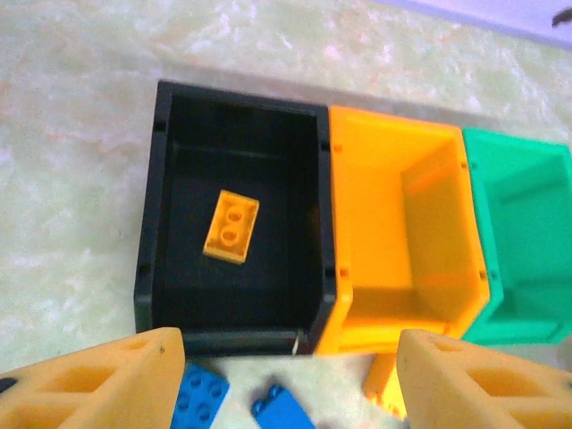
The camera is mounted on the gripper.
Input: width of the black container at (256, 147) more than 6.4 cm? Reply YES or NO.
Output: YES
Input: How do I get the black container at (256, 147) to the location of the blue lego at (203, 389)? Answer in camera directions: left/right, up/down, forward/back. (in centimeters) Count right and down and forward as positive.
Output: (-3.2, +17.9, -6.4)
